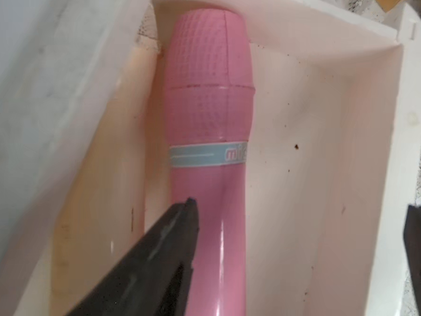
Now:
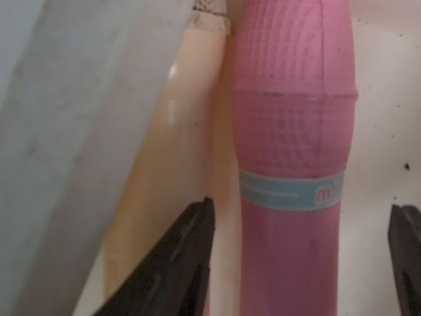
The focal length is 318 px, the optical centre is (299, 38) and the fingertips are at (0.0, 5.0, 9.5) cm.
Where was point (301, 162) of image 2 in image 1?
[214, 131]
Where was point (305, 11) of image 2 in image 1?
[215, 32]
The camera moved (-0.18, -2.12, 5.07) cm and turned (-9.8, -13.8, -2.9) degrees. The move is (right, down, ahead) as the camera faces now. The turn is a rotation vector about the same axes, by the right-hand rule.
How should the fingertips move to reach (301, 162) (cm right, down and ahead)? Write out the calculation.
In image 1: (214, 131)
Lens distortion: small
Without the rotation = (214, 131) rotated by (9.8, 13.8, 2.9) degrees = (291, 70)
Disparity in y = 70 - 162 = -92 px
Pixels from centre = 70 - 38 = 32 px
Depth = (focal length * move down - pixels from centre * move ahead) / disparity = (318 * (-2.12) - 32 * 5.07) / (-92) = (-674.16 - 162.24) / (-92) = -836.4 / (-92) = 9.1 cm
Right of the camera: about 0.1 cm
Down from the camera: about 3.3 cm
From the fingertips = (right, down, depth) - fingertips = (0.1, 3.3, 9.1) - (0.0, 5.0, 9.5) = (0.1, -1.7, -0.4) cm
Between the fingers? maybe
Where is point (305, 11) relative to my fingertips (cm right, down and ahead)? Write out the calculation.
In image 1: (215, 32)
Lens distortion: small, but non-square pixels can throw off triangulation
Depth: about 9.4 cm
Right of the camera = (x - centre x) * depth / focal length = (305 - 299) * 9.4 / 318 = 0.2 cm
Down from the camera = (y - centre y) * depth / focal length = (11 - 38) * 9.4 / 318 = -0.8 cm
From the fingertips = (right, down, depth) - fingertips = (0.2, -0.8, 9.4) - (0.0, 5.0, 9.5) = (0.2, -5.8, -0.1) cm
Between the fingers? no
